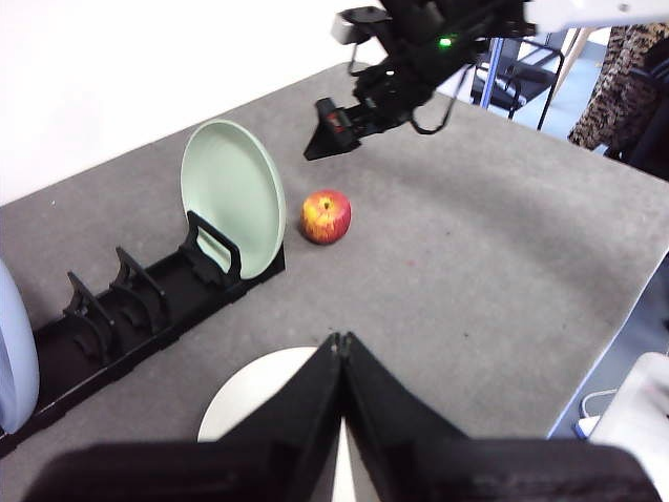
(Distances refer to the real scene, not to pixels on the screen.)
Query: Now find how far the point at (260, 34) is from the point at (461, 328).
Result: 69.5 centimeters.
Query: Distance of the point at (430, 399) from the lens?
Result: 51.9 centimeters.
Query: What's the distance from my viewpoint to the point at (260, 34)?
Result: 93.8 centimeters.
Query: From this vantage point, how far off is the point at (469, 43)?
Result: 45.4 centimeters.
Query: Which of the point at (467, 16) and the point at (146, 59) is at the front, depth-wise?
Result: The point at (467, 16).
